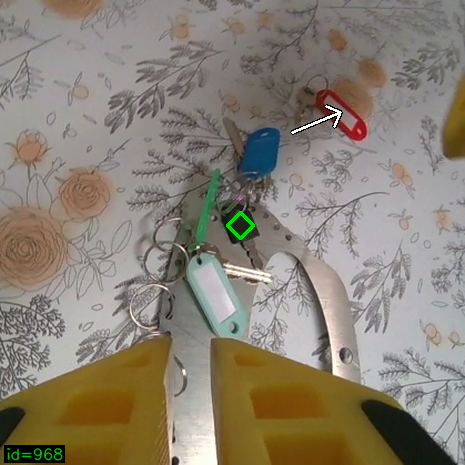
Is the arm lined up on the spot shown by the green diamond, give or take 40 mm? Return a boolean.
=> false
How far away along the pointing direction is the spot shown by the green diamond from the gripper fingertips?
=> 156 mm
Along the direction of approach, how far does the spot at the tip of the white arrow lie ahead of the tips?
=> 248 mm
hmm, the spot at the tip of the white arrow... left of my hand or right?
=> right
